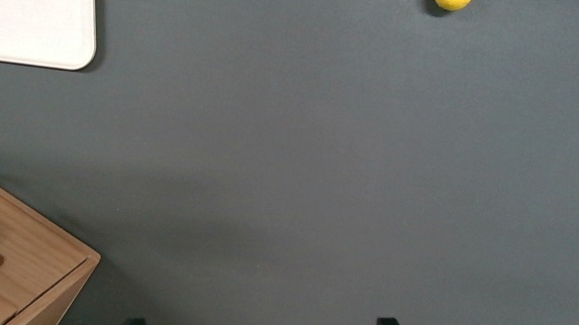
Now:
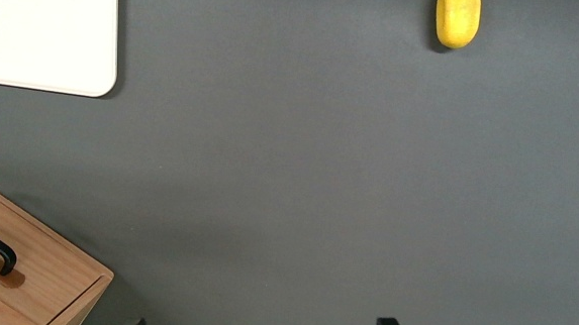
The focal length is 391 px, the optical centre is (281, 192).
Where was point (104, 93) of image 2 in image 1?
[83, 66]
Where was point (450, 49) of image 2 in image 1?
[448, 12]
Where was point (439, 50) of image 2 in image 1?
[436, 14]
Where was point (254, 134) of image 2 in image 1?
[241, 107]
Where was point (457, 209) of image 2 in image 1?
[456, 184]
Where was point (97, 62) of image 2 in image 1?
[75, 32]
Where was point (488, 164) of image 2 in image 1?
[488, 135]
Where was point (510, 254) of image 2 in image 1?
[512, 231]
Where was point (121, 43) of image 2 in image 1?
[99, 12]
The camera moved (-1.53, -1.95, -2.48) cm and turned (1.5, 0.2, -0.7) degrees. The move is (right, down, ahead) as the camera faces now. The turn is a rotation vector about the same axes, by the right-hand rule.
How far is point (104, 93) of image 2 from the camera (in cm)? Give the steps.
Match in image 1: (83, 66)
Lens distortion: small
Without the rotation = (83, 66) rotated by (-1.5, -0.2, 0.7) degrees = (84, 75)
Parallax in x = 84 - 104 = -20 px
Pixels from centre = 84 - 281 = -197 px
Depth = (focal length × move right - pixels from centre × move ahead) / parallax = (391 × (-1.53) - (-197) × (-2.48)) / (-20) = (-598.23 - 488.56) / (-20) = -1086.79 / (-20) = 54.3 cm
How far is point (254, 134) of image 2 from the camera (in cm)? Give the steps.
Match in image 1: (241, 107)
Lens distortion: small
Without the rotation = (241, 107) rotated by (-1.5, -0.2, 0.7) degrees = (241, 117)
Parallax in y = 117 - 134 = -17 px
Pixels from centre = 117 - 192 = -75 px
Depth = (focal length × move down - pixels from centre × move ahead) / parallax = (391 × (-1.95) - (-75) × (-2.48)) / (-17) = (-762.45 - 186) / (-17) = -948.45 / (-17) = 55.8 cm
